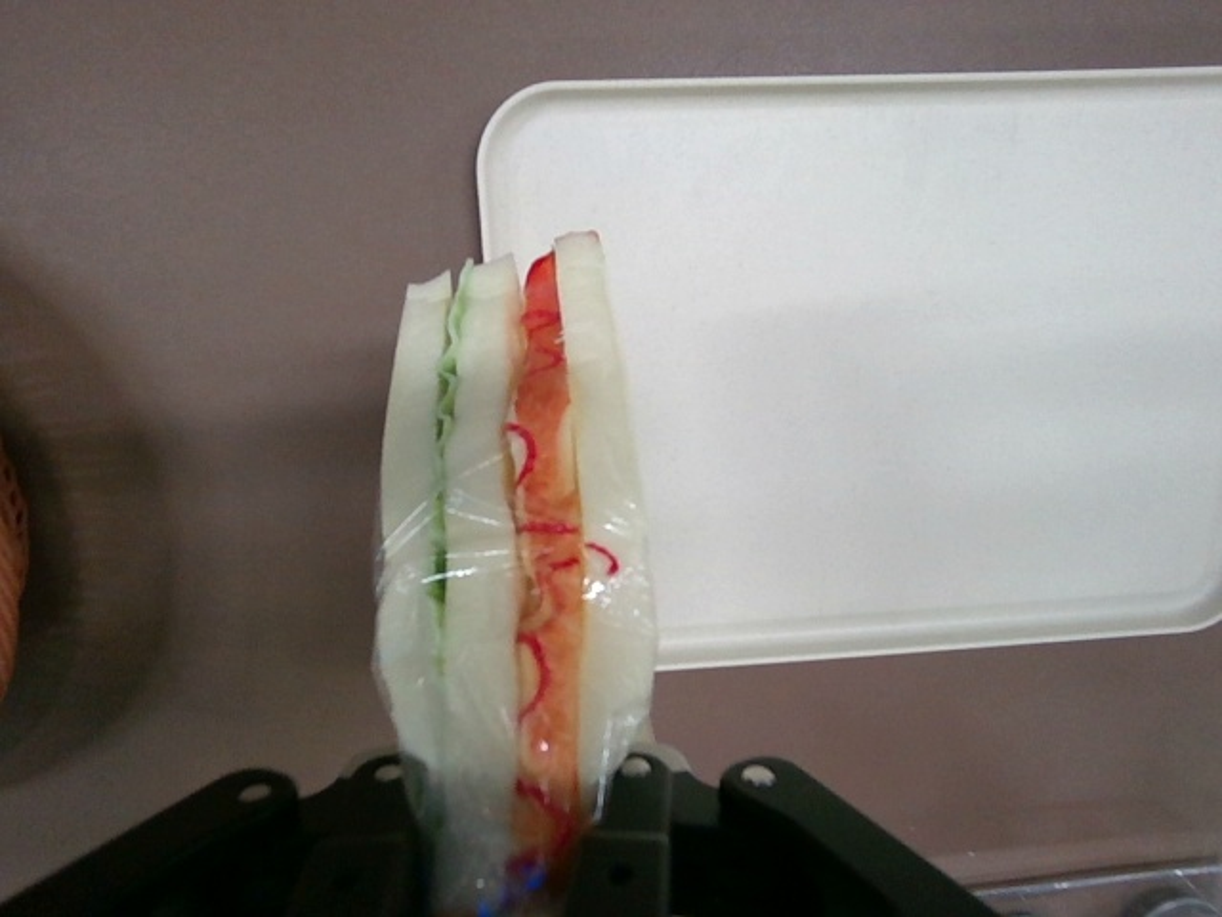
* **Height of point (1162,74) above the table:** 0 mm.
